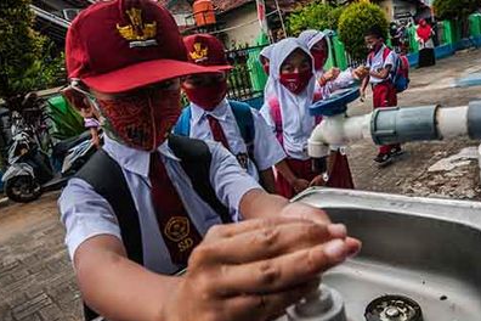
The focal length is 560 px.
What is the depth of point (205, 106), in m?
1.77
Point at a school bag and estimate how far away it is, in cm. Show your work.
Position in the image: (239, 118)
Edges: (179, 120), (253, 124)
Apparent size = √((253 - 179)² + (124 - 120)²) = 74 px
Real size ≈ 23.9 cm
Depth = focal length × real size / apparent size = 560 × 23.9 / 74 = 180.9 cm
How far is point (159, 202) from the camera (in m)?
1.01
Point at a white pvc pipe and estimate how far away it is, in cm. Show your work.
Position in the image: (338, 134)
Edges: (307, 148), (369, 120)
Apparent size = √((369 - 307)² + (148 - 120)²) = 68 px
Real size ≈ 10.2 cm
Depth = focal length × real size / apparent size = 560 × 10.2 / 68 = 84.0 cm
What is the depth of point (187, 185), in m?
1.05
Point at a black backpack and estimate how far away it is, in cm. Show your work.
Position in the image: (124, 201)
Edges: (85, 305), (209, 157)
Apparent size = √((209 - 85)² + (305 - 157)²) = 193 px
Real size ≈ 33.7 cm
Depth = focal length × real size / apparent size = 560 × 33.7 / 193 = 97.8 cm
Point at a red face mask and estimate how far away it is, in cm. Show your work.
Position in the image: (143, 117)
Edges: (111, 123), (180, 111)
Apparent size = √((180 - 111)² + (123 - 111)²) = 70 px
Real size ≈ 12.4 cm
Depth = focal length × real size / apparent size = 560 × 12.4 / 70 = 99.2 cm
